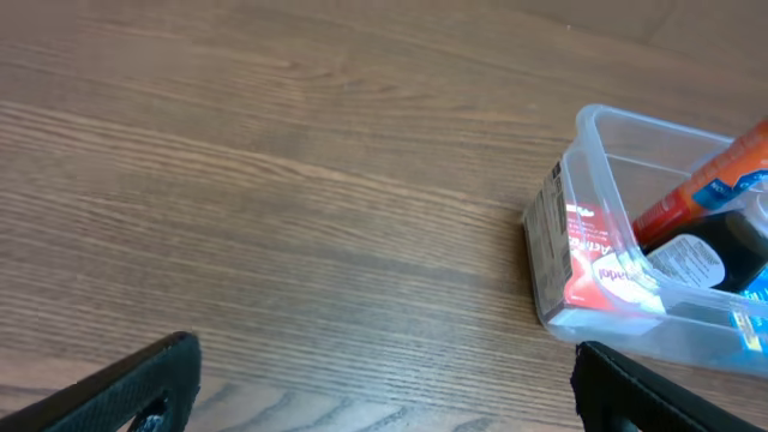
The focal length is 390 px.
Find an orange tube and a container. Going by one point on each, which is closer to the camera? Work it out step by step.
Orange tube: at (729, 174), depth ≈ 24.4 cm
Container: at (609, 300), depth ≈ 21.6 cm
Compare the depths: 21.6 < 24.4
Answer: container
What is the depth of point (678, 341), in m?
0.238
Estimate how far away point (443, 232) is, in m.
0.290
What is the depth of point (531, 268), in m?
0.287
